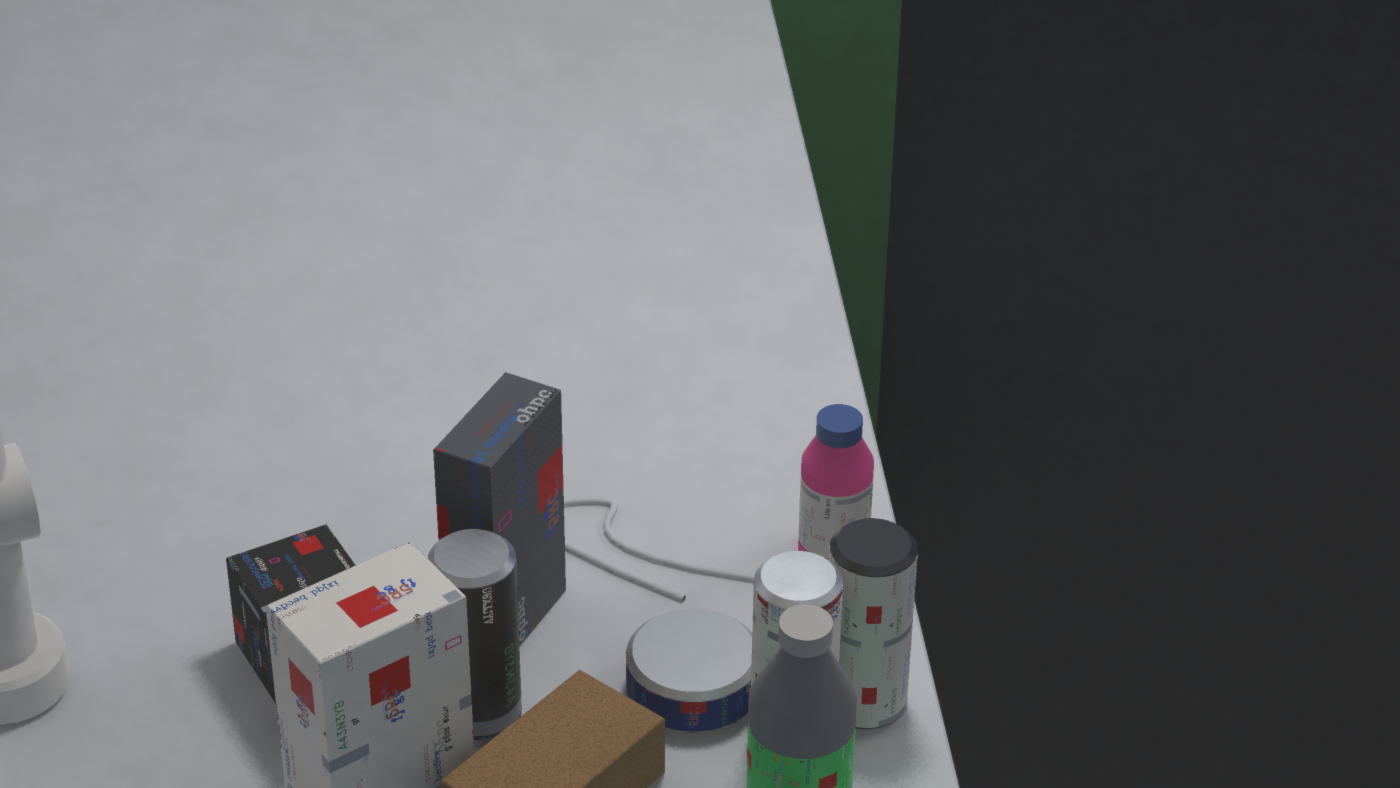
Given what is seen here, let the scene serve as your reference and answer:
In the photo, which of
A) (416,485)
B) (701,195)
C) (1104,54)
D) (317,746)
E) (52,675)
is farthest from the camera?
(1104,54)

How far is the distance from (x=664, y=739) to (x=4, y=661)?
41.2cm

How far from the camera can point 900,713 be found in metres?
1.854

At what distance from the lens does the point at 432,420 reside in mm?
2096

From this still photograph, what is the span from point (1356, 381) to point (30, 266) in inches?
71.35

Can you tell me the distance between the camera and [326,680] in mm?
1672

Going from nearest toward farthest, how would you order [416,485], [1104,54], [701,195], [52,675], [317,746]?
[317,746], [52,675], [416,485], [701,195], [1104,54]

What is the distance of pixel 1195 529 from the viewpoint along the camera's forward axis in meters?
3.300

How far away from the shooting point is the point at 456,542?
5.858 feet

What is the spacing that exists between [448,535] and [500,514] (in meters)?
0.045

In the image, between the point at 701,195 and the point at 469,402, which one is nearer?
the point at 469,402

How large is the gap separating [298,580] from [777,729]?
0.354 m

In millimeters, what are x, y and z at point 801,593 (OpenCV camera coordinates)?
(60, 118, 1752)

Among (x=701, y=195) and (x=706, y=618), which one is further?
(x=701, y=195)

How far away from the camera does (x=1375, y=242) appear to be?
3.749m

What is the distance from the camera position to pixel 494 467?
5.887 feet

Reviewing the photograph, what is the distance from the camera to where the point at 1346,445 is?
3422mm

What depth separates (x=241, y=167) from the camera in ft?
7.713

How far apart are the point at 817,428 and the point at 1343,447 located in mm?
1643

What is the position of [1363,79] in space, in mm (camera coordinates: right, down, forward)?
(907, -430, 4060)

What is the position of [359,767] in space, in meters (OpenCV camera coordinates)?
(-0.198, 0.217, 1.727)

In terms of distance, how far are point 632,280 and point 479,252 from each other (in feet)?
0.401
